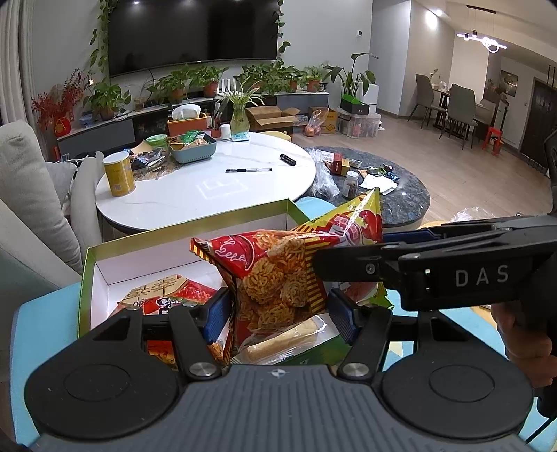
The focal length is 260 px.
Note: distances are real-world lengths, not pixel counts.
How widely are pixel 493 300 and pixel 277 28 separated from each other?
9.166 ft

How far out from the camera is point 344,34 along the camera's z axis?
238.3cm

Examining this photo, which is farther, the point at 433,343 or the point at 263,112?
the point at 263,112

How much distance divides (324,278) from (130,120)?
218.0 centimetres

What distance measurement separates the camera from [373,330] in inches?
3.11

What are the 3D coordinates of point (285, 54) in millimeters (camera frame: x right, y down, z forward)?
(75, -1837, 2230)

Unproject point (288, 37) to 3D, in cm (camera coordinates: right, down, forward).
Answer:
(10.7, -201.0, 211.7)

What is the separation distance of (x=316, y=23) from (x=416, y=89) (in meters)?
2.296

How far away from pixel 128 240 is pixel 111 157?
1.738ft

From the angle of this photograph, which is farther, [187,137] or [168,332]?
[187,137]

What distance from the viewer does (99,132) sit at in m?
1.585

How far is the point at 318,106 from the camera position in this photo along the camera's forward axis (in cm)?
253.6

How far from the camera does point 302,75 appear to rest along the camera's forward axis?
2295 mm

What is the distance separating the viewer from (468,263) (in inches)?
2.65

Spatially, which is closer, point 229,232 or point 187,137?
point 229,232

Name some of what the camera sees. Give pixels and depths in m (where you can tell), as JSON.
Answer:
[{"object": "dark stone low table", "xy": [400, 198], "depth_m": 0.869}, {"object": "yellow canister", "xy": [118, 174], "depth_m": 0.631}, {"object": "yellow bag", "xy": [352, 223], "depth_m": 0.146}, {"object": "grey sofa", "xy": [28, 195]}, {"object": "round white table", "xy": [209, 195], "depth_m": 0.676}, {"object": "pale wrapped bar", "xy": [285, 337]}]

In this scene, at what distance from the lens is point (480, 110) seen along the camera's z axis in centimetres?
313.1

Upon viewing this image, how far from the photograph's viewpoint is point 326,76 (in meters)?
2.484
